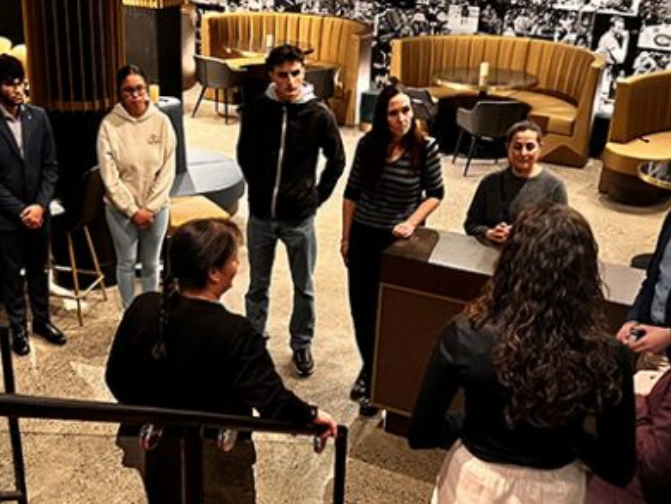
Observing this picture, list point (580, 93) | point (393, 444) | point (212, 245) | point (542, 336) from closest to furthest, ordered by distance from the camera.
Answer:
1. point (542, 336)
2. point (212, 245)
3. point (393, 444)
4. point (580, 93)

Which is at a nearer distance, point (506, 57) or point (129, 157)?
point (129, 157)

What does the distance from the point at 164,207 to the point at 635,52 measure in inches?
269

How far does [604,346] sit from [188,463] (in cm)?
113

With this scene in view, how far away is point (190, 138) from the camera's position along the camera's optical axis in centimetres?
1110

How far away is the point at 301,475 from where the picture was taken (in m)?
3.38

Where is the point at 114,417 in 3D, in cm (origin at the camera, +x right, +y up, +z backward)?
(-53, -40, -225)

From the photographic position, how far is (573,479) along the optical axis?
2.52 meters

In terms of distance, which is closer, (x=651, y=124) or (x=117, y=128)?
(x=117, y=128)

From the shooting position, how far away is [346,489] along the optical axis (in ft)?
15.4

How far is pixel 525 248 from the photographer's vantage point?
239cm

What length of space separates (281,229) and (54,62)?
83.5 inches

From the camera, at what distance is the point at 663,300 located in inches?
166

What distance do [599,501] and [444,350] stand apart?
1.07m

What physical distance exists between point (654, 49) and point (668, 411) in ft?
28.5

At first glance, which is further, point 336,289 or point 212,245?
point 336,289

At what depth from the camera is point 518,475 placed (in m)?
2.48

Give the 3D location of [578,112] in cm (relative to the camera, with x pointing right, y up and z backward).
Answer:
(257, 147, -1062)

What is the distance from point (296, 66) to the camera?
519cm

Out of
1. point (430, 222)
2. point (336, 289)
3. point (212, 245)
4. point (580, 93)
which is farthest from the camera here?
point (580, 93)

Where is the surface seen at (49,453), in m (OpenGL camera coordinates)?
(-0.90, -0.63, -2.92)

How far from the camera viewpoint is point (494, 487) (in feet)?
8.14

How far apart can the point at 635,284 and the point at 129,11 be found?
8397 millimetres
